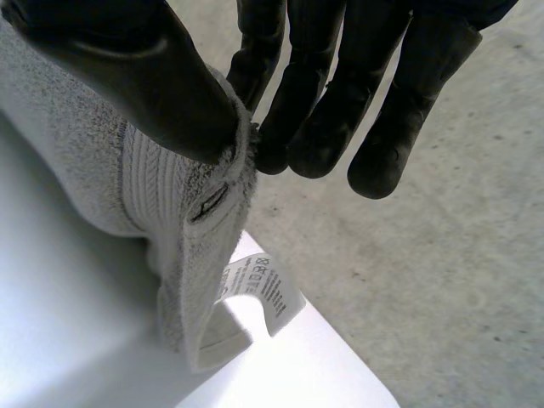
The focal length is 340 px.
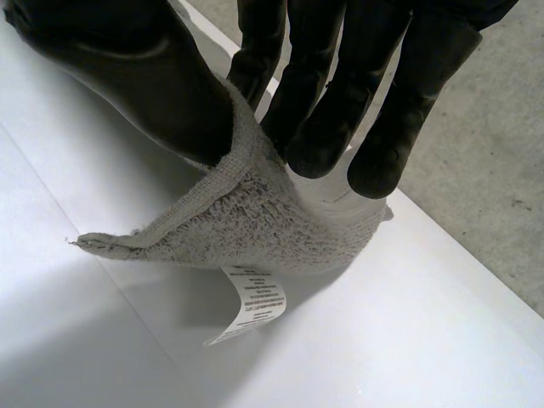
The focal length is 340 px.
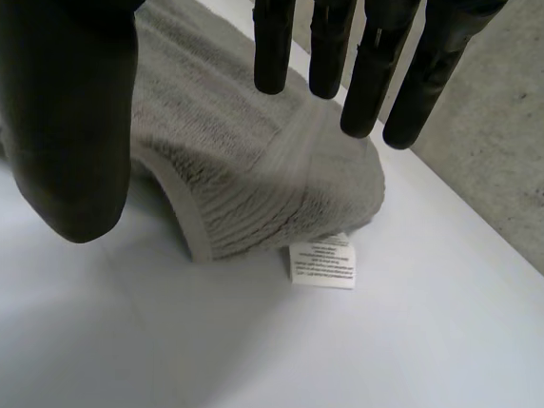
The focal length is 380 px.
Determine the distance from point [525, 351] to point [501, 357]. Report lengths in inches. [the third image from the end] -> 1.5 inches
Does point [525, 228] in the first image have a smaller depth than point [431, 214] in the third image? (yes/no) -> no
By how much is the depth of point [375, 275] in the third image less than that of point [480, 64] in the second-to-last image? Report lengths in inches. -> 7.3 inches
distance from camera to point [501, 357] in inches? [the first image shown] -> 22.0 inches
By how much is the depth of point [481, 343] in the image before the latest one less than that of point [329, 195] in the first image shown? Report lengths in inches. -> 10.7 inches
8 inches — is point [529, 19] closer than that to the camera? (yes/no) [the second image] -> no
